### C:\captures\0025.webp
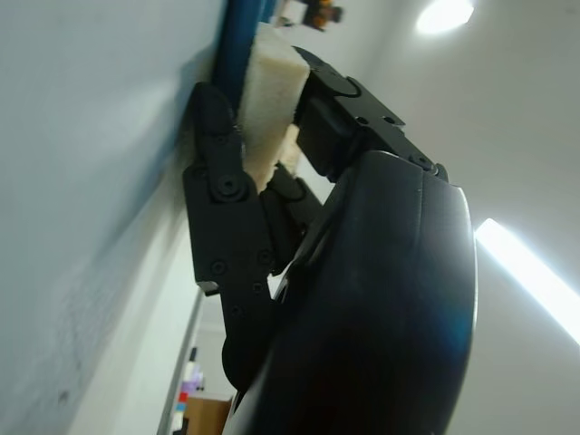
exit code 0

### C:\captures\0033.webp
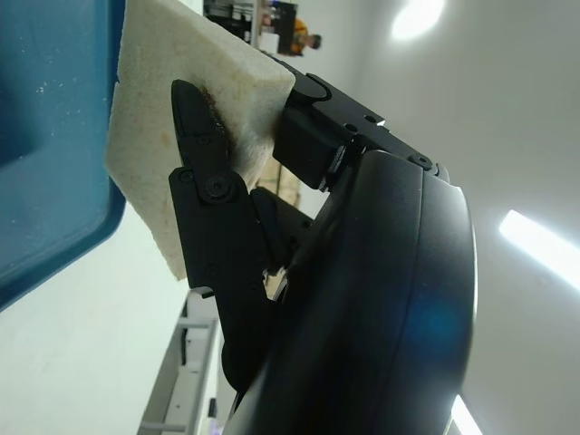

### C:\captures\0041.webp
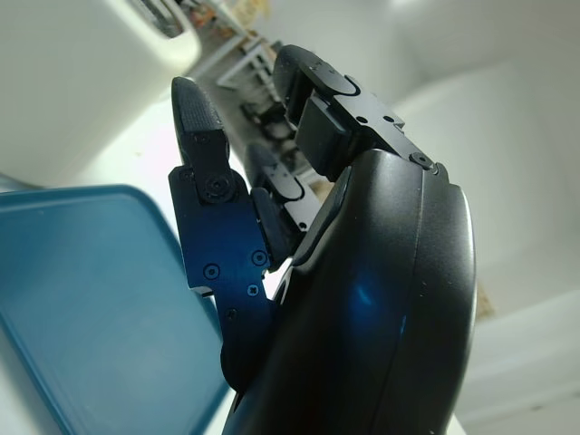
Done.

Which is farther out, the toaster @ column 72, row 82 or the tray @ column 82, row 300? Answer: the tray
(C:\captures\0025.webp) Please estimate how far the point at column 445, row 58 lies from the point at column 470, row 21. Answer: 0.46 metres
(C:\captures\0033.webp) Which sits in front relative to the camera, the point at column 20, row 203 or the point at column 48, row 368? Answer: the point at column 20, row 203
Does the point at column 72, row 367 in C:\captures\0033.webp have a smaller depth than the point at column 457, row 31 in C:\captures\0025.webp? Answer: yes
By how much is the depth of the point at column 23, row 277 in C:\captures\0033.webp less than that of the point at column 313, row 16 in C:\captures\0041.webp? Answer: 3.65 metres
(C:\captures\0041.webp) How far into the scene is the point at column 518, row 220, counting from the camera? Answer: 3.21 metres
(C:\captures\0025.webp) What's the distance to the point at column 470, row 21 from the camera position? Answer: 3.26 metres
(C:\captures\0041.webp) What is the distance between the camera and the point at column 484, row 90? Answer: 3.14 metres
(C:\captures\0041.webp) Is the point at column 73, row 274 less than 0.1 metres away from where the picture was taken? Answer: no
